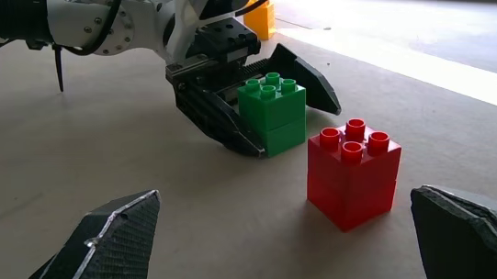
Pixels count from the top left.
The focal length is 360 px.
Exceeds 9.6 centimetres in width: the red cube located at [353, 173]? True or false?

False.

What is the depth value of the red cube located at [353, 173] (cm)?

15.7

